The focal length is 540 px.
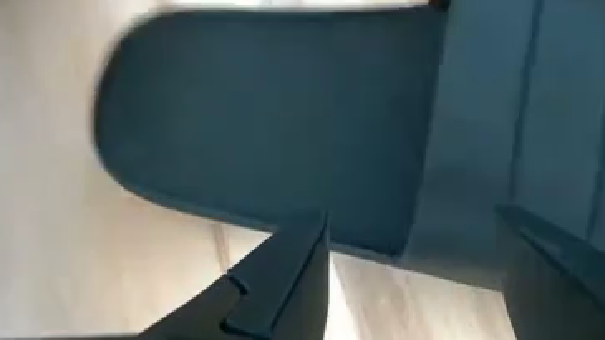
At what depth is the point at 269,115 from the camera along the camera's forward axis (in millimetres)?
218

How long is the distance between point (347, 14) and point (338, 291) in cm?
11.4

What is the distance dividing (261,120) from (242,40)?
0.036 m

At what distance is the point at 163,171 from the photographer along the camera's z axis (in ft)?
0.744

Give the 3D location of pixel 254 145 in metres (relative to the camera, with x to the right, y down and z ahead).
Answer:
(-0.019, -0.010, 0.218)

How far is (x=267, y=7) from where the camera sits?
24.7cm

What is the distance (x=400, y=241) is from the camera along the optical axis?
0.195m

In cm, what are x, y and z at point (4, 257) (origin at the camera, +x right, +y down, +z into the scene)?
(-13.9, 4.1, 27.2)

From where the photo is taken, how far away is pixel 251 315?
0.214 feet

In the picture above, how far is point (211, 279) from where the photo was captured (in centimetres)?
24.2

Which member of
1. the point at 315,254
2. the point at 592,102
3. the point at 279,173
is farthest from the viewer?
the point at 279,173

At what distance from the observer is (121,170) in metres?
0.232

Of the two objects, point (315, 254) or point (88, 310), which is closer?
point (315, 254)

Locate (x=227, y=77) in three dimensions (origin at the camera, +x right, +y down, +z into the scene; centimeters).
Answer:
(-3.0, -3.9, 22.4)

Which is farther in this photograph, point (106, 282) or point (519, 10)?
point (106, 282)

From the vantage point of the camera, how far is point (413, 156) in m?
0.197

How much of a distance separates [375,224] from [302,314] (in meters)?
0.123

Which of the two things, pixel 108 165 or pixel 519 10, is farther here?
pixel 108 165

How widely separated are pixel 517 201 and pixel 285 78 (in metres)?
0.105

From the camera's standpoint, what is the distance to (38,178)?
27.1 cm

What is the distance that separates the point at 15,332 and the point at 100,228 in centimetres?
6.0

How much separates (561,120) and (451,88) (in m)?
0.036

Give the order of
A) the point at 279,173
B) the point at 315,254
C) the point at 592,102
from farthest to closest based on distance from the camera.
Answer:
the point at 279,173, the point at 592,102, the point at 315,254
